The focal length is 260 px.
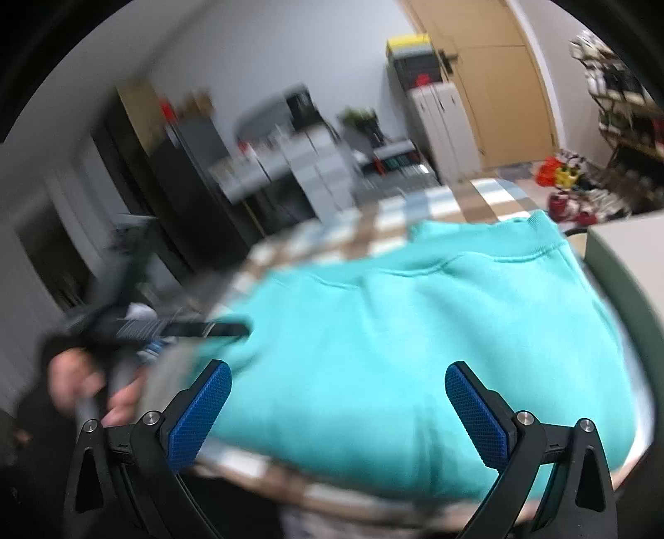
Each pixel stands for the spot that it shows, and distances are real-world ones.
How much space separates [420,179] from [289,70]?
1.358 meters

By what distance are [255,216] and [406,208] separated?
1642mm

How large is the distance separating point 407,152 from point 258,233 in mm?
1330

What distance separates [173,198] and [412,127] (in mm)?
1981

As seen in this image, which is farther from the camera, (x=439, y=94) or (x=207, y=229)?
(x=207, y=229)

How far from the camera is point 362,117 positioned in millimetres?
1478

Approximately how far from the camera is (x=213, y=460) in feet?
0.797

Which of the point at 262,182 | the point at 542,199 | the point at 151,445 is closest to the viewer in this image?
the point at 151,445

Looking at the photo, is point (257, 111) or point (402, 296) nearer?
point (402, 296)

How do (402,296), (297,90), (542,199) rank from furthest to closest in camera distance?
(297,90) → (542,199) → (402,296)

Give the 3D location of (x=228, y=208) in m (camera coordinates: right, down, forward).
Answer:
(-0.793, -0.474, 1.829)

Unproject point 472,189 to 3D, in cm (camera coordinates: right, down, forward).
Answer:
(32.6, -19.1, 51.9)

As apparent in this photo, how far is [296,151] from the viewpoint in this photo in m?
1.498

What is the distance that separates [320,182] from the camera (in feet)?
5.226

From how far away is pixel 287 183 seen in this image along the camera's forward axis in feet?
5.958

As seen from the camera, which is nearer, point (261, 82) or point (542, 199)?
point (542, 199)

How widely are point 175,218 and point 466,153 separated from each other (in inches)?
90.51

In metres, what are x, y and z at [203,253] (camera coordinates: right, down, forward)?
(-1.158, -0.154, 2.125)

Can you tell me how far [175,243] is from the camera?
7.049 feet

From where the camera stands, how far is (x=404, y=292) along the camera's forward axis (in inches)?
9.73

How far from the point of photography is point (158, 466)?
4.3 centimetres

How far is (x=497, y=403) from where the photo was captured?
0.070 metres

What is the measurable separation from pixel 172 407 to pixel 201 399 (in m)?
0.013
